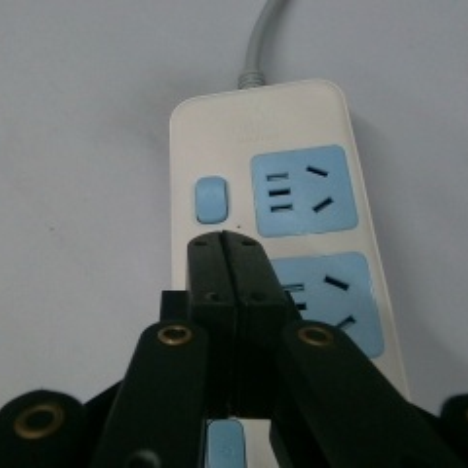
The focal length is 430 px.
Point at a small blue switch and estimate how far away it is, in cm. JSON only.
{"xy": [209, 197], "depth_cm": 15.7}
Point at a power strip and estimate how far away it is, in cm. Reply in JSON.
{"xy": [272, 125], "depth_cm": 16.4}
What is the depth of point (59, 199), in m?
0.206
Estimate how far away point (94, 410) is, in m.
0.063
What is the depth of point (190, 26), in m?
0.230
